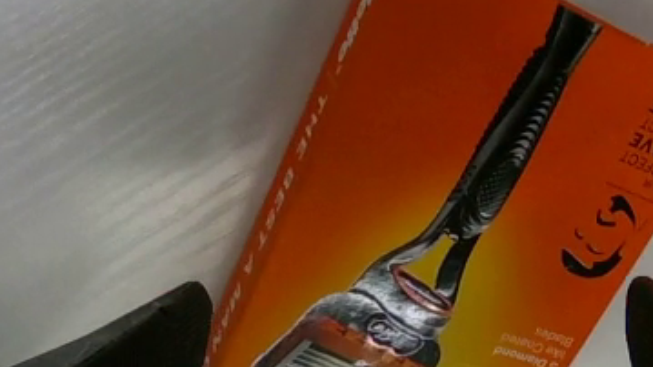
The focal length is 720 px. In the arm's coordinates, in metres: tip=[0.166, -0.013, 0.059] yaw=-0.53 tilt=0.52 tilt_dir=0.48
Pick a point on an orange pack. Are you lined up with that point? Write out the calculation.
Orange pack: at (493, 148)
Going straight down, the gripper lands at: (374, 230)
Gap right in the picture ≈ 0.030 m
Gap up in the picture ≈ 0.019 m
Picture right, in the arm's axes = (cos(yaw), sin(yaw)) = (cos(-0.53), sin(-0.53)) = (0.863, -0.506)
Picture up, in the arm's axes = (-sin(yaw), cos(yaw)) = (0.506, 0.863)
Move = gap right · picture right + gap up · picture up = 0.030 · (0.863, -0.506) + 0.019 · (0.506, 0.863) = (0.036, 0.001) m
Target = tip + move = (0.166, -0.013) + (0.036, 0.001) = (0.202, -0.012) m
Length of the move = √(0.036² + 0.001²) = 0.036 m
Lined up (within 0.02 m)? 0.036 ≥ 0.02, so no
